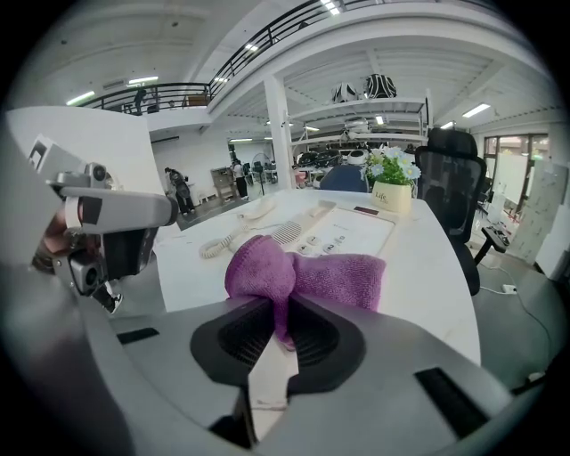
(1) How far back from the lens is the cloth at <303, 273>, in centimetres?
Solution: 11.2 cm
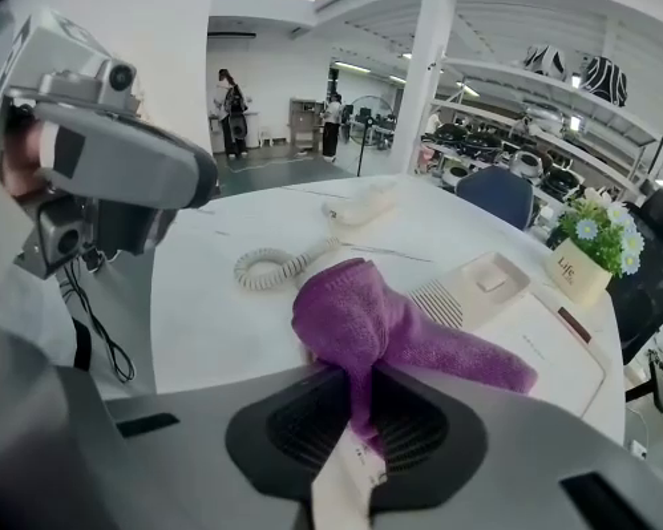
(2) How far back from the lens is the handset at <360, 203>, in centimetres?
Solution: 35.0 cm
